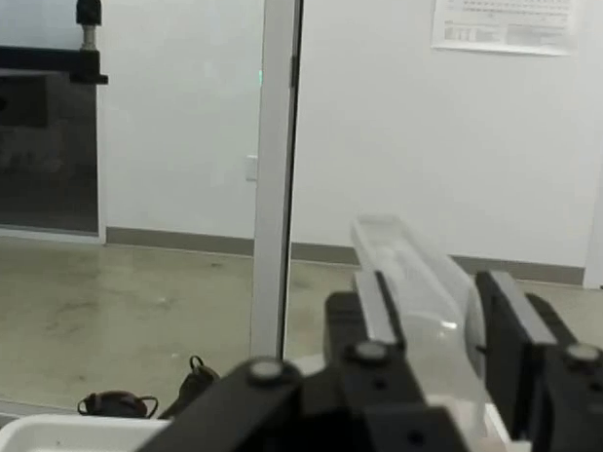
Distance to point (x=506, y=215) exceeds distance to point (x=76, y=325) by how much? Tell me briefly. Taking point (x=76, y=325) as the reference, point (x=506, y=215) is farther away by 2.5ft.
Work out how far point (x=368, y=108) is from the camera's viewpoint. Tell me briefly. From the viewpoint of this photo, point (x=368, y=108) is 9.9ft away.
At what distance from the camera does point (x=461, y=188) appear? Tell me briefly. The camera is separated from point (x=461, y=188) by 10.1ft.
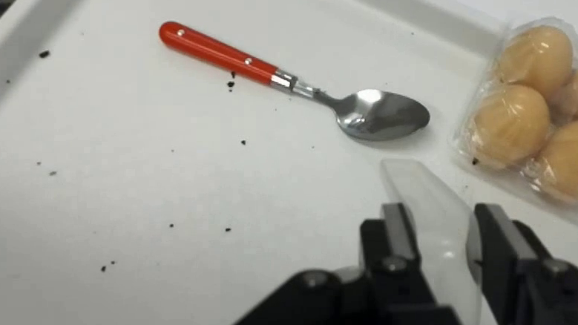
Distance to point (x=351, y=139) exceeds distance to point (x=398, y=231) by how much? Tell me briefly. Taking point (x=398, y=231) as the reference, point (x=351, y=139) is farther away by 0.7ft.
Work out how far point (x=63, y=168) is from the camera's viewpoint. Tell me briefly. From the viewpoint of this photo, point (x=63, y=168) is 1.1ft away.
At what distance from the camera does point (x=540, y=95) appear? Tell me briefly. The camera is separated from point (x=540, y=95) by 1.0ft.
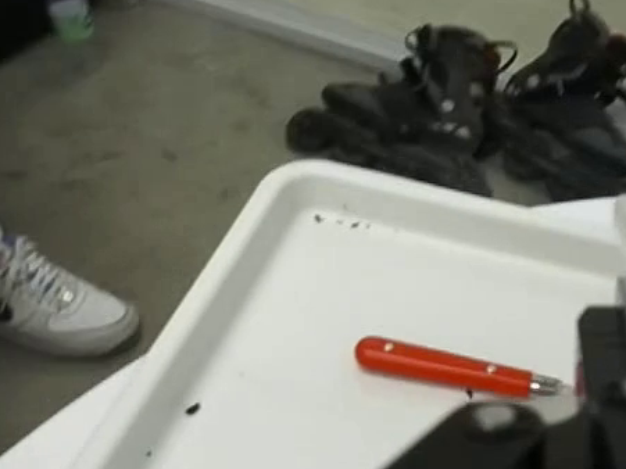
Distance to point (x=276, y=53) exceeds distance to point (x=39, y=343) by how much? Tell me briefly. Taking point (x=39, y=343) as the reference, point (x=276, y=53) is farther away by 1.8ft.
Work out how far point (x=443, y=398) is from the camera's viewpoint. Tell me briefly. From the viewpoint of this photo, point (x=443, y=398) is 1.6ft away.
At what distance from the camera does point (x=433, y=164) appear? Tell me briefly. The camera is separated from point (x=433, y=164) by 5.2ft.
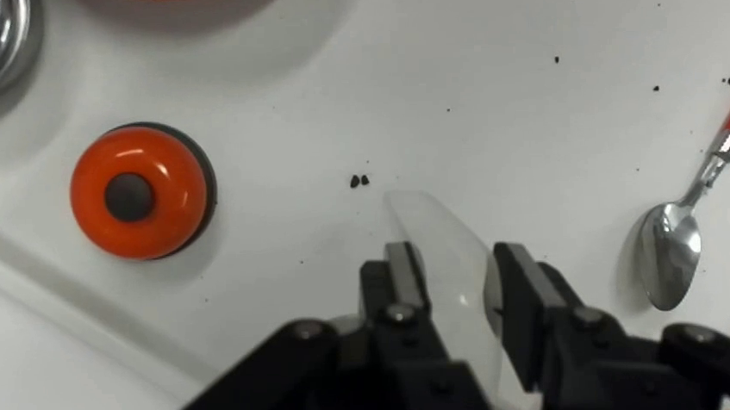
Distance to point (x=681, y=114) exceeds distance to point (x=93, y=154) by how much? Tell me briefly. Taking point (x=93, y=154) as the reference, point (x=681, y=114) is farther away by 0.2ft.
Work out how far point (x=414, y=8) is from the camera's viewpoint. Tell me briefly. From the viewpoint of this photo, point (x=414, y=8) is 1.1ft away.
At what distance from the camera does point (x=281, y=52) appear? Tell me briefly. The camera is separated from point (x=281, y=52) by 1.1ft.
